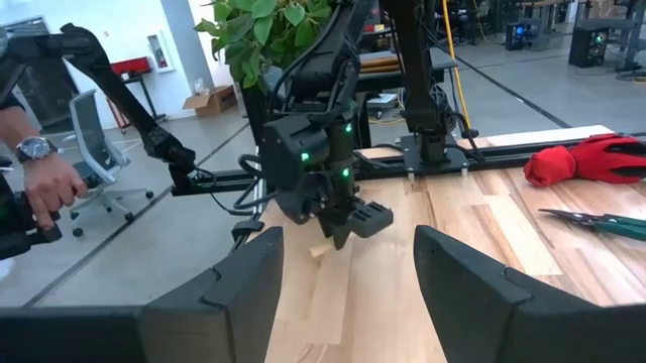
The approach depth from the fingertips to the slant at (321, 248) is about 369 mm.
